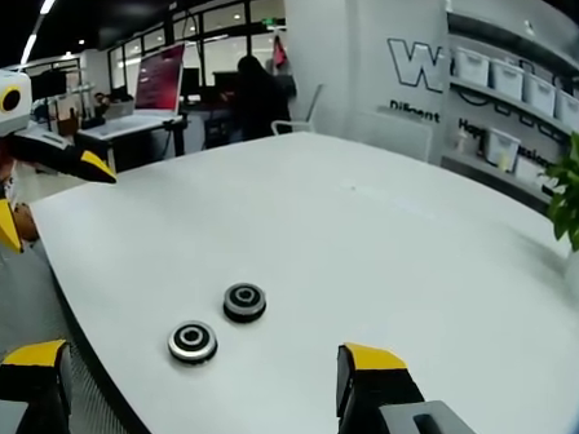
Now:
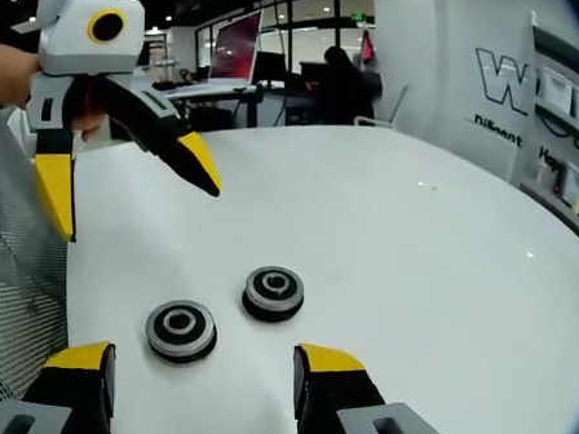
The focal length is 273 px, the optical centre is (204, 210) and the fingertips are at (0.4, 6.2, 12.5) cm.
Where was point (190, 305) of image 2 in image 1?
[194, 323]
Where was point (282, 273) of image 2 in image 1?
[248, 287]
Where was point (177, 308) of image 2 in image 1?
[187, 326]
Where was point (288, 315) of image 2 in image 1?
[258, 316]
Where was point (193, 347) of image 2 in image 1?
[205, 351]
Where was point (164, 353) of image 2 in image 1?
[184, 358]
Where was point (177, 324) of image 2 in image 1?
[191, 338]
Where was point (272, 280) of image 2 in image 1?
[242, 294]
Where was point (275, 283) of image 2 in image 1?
[245, 295]
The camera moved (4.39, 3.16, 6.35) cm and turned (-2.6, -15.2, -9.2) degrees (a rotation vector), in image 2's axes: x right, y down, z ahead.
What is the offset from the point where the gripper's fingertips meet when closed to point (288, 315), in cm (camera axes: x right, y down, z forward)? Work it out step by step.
In image 1: (258, 316)
Lens distortion: too large to triangulate
Depth by eye ~ 17.1 cm
Right of the camera ~ 5.8 cm
Down from the camera ~ 7.2 cm
Offset = (right, down, depth) - fingertips = (5.8, 7.2, 17.1) - (0.4, 6.2, 12.5) = (5.4, 1.0, 4.6) cm
Between the fingers? no
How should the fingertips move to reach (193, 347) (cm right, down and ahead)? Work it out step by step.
In image 1: (205, 351)
Lens distortion: large, but it has little effect on this depth
With the camera's turn undone = (205, 351) rotated by (2.6, 15.2, 9.2) degrees = (256, 343)
Shift in x = 256 - 193 = 63 px
Pixels from centre = 256 - 204 = 52 px
Depth = (focal length * move right - pixels from centre * move ahead) / shift = (273 * 4.39 - 52 * 6.35) / 63 = (1198.47 - 330.2) / 63 = 868.27 / 63 = 13.8 cm
Right of the camera ~ -0.6 cm
Down from the camera ~ 7.6 cm
Offset = (right, down, depth) - fingertips = (-0.6, 7.6, 13.8) - (0.4, 6.2, 12.5) = (-1.0, 1.4, 1.3) cm
Between the fingers? maybe
